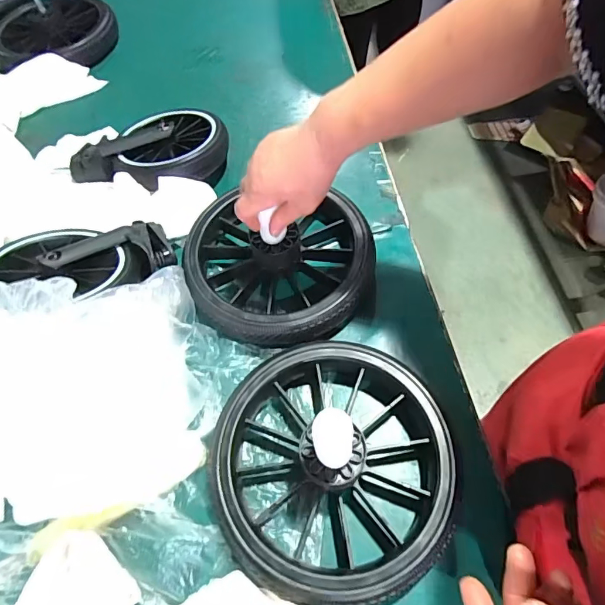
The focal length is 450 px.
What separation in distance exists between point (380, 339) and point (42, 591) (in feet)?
1.288

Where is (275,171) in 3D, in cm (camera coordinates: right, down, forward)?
(-2.4, -11.9, 40.8)

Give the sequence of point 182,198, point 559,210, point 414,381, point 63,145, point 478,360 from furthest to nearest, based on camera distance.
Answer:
point 559,210, point 478,360, point 63,145, point 182,198, point 414,381

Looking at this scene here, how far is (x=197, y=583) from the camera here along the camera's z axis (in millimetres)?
400

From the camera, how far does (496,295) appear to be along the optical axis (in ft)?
4.297

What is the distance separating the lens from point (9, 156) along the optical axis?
62.3cm

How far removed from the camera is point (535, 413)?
1.302ft

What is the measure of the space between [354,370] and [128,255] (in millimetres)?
288

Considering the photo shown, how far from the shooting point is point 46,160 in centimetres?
62.6

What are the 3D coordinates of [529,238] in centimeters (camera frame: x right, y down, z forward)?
(68.4, -19.3, 137.0)

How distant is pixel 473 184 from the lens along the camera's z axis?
1.413 meters

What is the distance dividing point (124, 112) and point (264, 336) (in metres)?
0.507

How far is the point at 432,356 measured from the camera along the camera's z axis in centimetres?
50.0

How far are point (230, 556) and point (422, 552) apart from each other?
0.167m

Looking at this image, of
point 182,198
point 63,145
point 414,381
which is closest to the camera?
point 414,381

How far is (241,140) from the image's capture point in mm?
681

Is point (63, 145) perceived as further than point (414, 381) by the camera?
Yes

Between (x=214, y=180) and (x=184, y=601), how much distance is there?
472mm

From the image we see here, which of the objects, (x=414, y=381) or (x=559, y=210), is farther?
(x=559, y=210)

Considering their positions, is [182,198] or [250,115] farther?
[250,115]

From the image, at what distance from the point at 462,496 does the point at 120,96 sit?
774 millimetres

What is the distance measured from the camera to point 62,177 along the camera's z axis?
621 millimetres

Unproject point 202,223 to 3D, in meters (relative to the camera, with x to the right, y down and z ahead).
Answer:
(-0.123, -0.098, 0.553)
